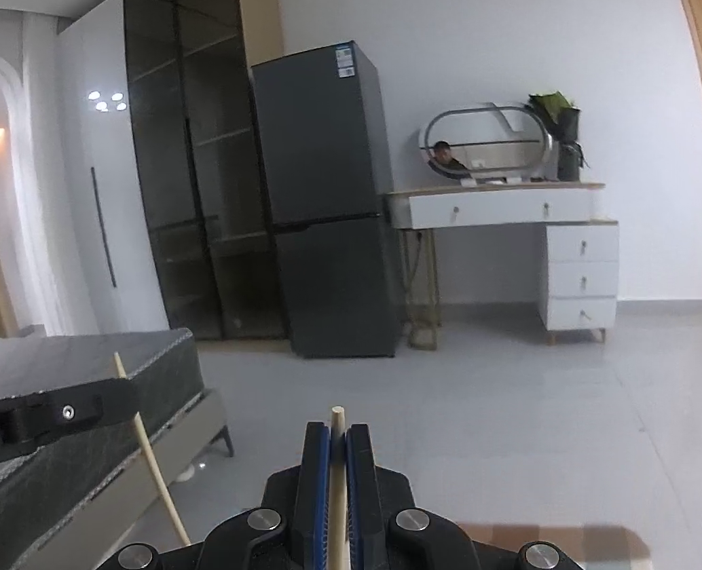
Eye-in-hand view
depth at the spot at pixel <401, 381> (feet) ... 5.4
measured depth of the spot at pixel <624, 490> (feet) ... 2.7
the spot at pixel <401, 381>–the spot at pixel <29, 195> distance (feet) ... 8.3
the spot at pixel <641, 68> depth estimate (feet) ... 5.3
depth of the spot at pixel <633, 131> (feet) ... 5.7
